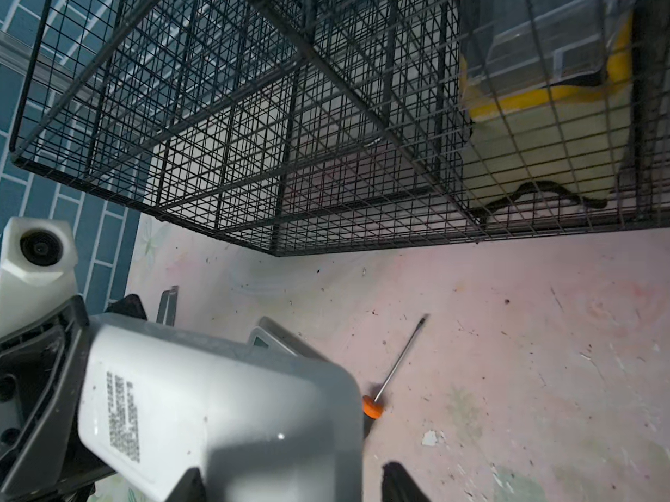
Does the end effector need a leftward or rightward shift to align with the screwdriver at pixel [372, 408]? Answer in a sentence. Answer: To reach the screwdriver at pixel [372, 408], the hand has to go right.
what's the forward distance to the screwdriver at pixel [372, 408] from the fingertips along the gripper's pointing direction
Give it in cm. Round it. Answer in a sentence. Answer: To be level with the screwdriver at pixel [372, 408], the gripper must still advance 15 centimetres.
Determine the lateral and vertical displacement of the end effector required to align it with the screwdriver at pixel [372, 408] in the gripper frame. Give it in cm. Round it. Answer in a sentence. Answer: To center the screwdriver at pixel [372, 408] on the tool axis, the gripper moves 7 centimetres to the right and 13 centimetres down.
